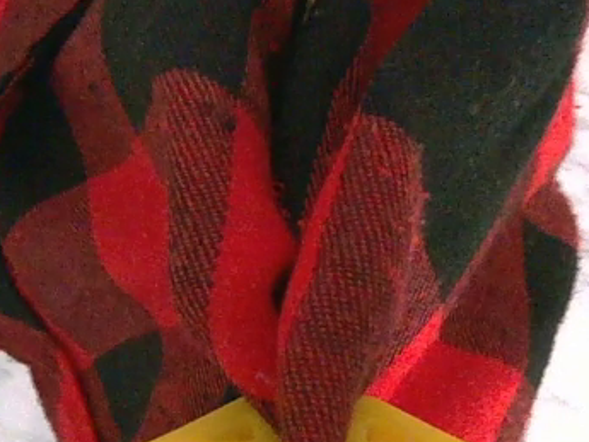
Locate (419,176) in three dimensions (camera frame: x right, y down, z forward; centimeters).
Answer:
(1.2, -0.4, 6.6)

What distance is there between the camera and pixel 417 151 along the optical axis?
65 mm

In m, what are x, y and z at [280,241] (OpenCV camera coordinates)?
(-0.002, 0.002, 0.077)

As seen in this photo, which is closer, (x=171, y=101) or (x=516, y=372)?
(x=171, y=101)

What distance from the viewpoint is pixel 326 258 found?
66mm

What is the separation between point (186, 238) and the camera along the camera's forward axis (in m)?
0.074

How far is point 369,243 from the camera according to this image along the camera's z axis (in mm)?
65

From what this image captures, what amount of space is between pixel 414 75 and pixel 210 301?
3.2cm

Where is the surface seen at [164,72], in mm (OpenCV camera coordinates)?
(-15, -17, 76)

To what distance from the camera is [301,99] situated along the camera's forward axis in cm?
8.1

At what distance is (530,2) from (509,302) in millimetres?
63

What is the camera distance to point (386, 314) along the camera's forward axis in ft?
0.219

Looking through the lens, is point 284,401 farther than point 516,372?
No

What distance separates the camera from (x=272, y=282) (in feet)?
0.250

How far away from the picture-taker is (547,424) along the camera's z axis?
15.21 inches

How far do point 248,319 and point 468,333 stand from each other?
0.173ft

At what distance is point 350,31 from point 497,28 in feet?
0.064

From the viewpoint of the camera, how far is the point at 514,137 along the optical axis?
72 millimetres

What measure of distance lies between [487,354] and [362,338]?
0.185ft
